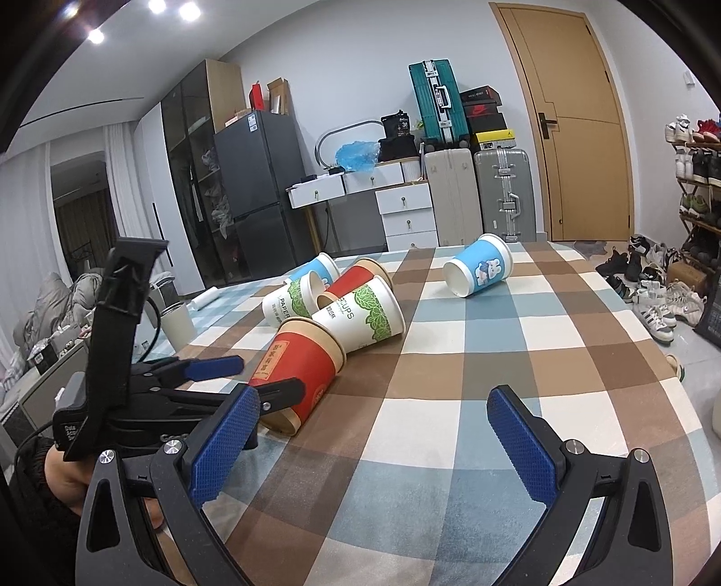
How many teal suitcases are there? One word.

One

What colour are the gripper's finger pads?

Dark blue

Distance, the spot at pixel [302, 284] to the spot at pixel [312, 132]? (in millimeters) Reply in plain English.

I get 2517 mm.

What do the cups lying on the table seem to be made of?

They seem to be made of paper.

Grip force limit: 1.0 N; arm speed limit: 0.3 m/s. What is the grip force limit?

The grip force limit is 1.0 N.

